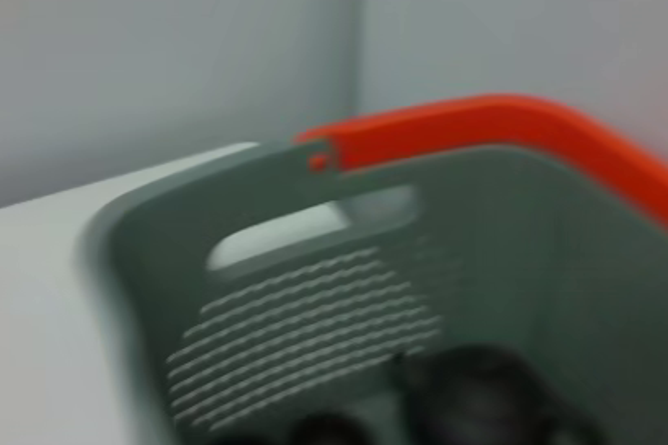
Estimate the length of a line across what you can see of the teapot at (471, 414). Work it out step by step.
True size ≈ 9.1 cm
Opposite edges: (406, 423), (566, 402)
Size in pixels = √((566 − 406)² + (423 − 402)²) = 161 px
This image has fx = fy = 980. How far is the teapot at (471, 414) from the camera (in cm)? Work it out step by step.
Distance from the camera = focal length × true size / size in pixels = 980 × 9.1 / 161 = 55.4 cm
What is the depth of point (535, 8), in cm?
57.3
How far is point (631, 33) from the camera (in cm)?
49.9
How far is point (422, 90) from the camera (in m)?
0.73
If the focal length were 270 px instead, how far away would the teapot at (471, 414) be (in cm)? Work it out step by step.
Distance from the camera = focal length × true size / size in pixels = 270 × 9.1 / 161 = 15.3 cm
